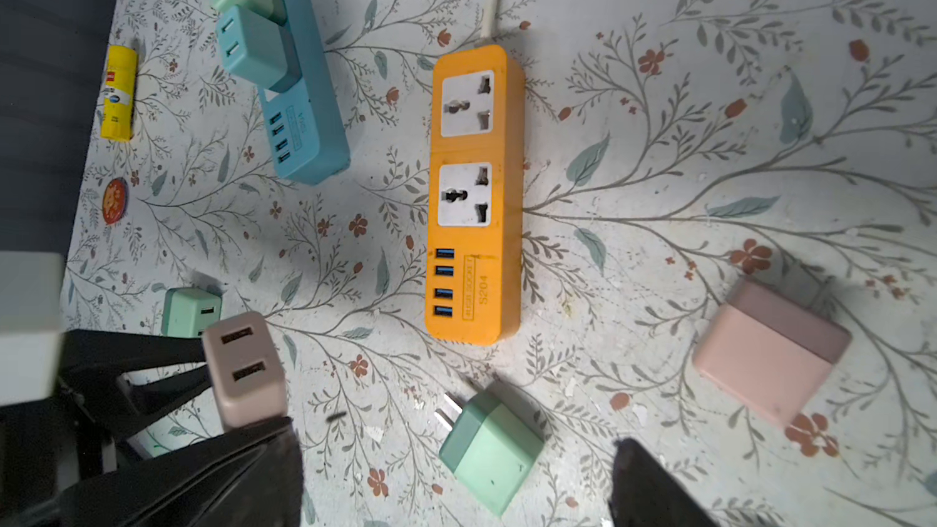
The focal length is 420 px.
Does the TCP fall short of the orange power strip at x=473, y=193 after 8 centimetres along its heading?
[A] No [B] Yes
B
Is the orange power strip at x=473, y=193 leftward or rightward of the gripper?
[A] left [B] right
B
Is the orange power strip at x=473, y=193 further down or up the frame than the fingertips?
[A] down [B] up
B
